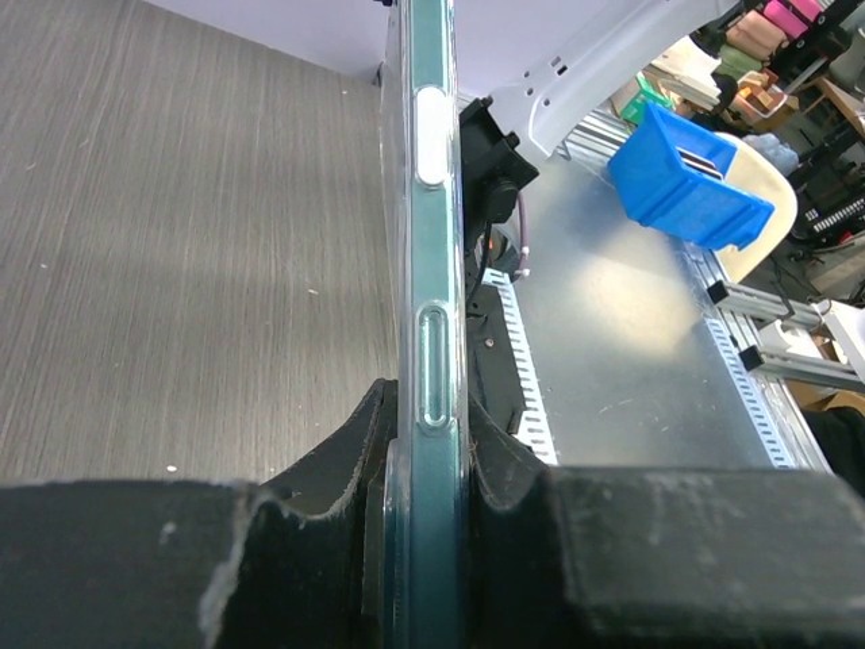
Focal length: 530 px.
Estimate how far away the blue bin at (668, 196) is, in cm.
80.5
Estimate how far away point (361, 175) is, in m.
0.577
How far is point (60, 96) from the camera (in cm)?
45.1
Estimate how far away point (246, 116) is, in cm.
54.4
